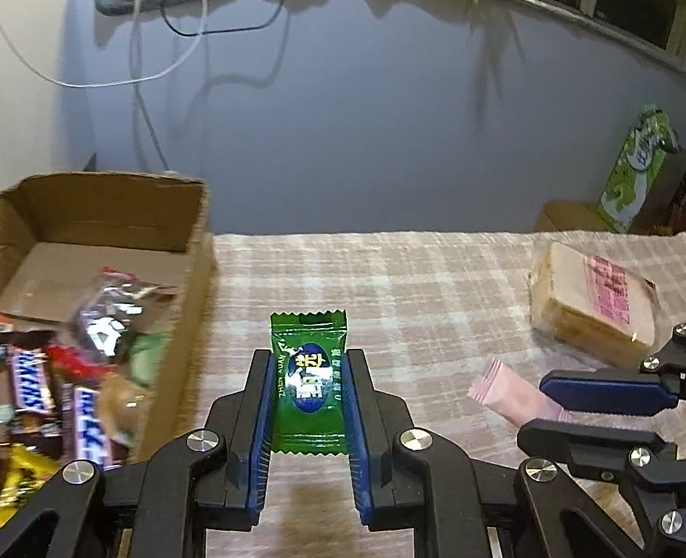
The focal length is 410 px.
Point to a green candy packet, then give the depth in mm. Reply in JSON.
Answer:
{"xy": [307, 380], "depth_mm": 120}

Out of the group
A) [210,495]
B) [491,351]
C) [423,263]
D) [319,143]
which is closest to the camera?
[210,495]

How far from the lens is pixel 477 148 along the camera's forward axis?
0.761 m

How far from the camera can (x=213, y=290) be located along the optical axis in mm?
265

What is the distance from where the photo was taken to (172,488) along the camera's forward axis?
0.210 ft

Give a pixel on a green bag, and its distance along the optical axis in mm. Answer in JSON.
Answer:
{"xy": [640, 167], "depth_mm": 739}

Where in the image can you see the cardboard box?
(189, 239)

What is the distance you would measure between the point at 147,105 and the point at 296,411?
0.653 meters

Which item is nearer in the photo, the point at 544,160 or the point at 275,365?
the point at 275,365

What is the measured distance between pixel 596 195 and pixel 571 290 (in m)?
0.831

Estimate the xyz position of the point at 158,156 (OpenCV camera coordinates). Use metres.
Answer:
(-0.327, -0.217, 0.657)

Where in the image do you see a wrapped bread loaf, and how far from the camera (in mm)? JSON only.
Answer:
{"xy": [590, 304], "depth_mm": 253}

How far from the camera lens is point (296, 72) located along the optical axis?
0.601m

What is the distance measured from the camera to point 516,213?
90.2 cm

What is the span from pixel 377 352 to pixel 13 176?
17.90 inches

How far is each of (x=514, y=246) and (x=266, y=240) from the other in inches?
8.39

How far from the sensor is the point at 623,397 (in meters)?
0.129

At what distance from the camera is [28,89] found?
362 mm

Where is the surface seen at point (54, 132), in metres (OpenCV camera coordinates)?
(-0.410, -0.206, 0.454)

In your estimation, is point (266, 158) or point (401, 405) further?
point (266, 158)

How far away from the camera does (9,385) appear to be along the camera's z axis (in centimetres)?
16.0
